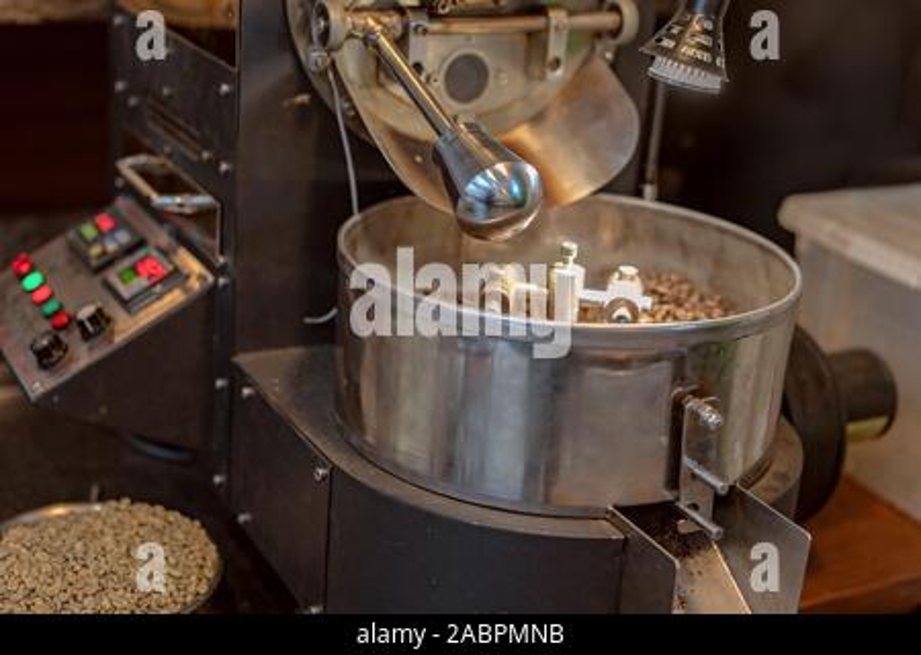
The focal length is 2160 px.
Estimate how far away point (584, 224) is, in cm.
219.6
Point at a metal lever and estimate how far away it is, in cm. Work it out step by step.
Position in the image: (469, 158)
Edge pixels: (369, 21), (522, 228)
Apparent size = sqrt((522 - 369)^2 + (228 - 21)^2) = 257 px
Physical size ≈ 21.4 cm
Distance = focal length * physical size / apparent size = 2160 * 21.4 / 257 = 179.9 cm
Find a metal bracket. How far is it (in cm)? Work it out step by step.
Position in the image: (700, 465)
Edge pixels: (698, 398), (700, 529)
Apparent size = sqrt((700 - 698)^2 + (529 - 398)^2) = 131 px
Physical size ≈ 11.3 cm
Distance = focal length * physical size / apparent size = 2160 * 11.3 / 131 = 186.3 cm
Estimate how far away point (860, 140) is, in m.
2.593
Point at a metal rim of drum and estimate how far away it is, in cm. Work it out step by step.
Position in the image: (623, 330)
Edge pixels: (340, 269), (799, 297)
Apparent size = sqrt((799 - 340)^2 + (297 - 269)^2) = 460 px
Physical size ≈ 38.9 cm
Distance = focal length * physical size / apparent size = 2160 * 38.9 / 460 = 182.7 cm
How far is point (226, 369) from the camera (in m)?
2.162
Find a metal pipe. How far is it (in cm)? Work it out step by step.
Position in the image: (481, 23)
Edge pixels: (351, 23), (623, 23)
Apparent size = 623 - 351 = 272 px
Physical size ≈ 25.8 cm
Distance = focal length * physical size / apparent size = 2160 * 25.8 / 272 = 204.9 cm
